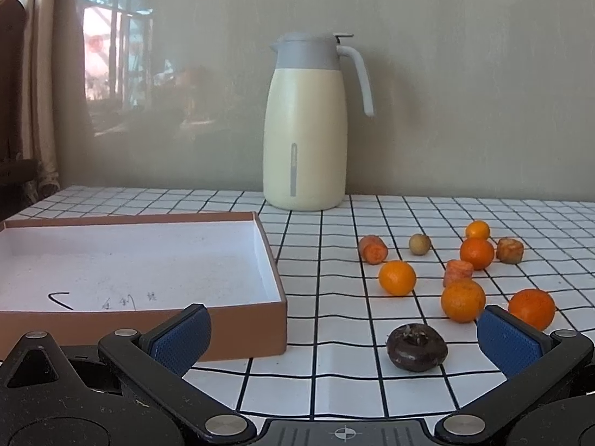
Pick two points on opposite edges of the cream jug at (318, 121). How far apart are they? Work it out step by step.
Actual size ≈ 26.5 cm
Edge pixels: (315, 209), (323, 33)
Size in pixels = √((323 − 315)² + (209 − 33)²) = 176 px
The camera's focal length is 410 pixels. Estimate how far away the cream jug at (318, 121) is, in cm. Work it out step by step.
Depth = focal length × actual size ÷ size in pixels = 410 × 26.5 ÷ 176 = 61.7 cm
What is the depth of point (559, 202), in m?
0.737
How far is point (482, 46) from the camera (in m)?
0.683
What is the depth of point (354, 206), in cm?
65.5
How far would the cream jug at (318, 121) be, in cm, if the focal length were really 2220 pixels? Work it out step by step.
Depth = focal length × actual size ÷ size in pixels = 2220 × 26.5 ÷ 176 = 334.3 cm
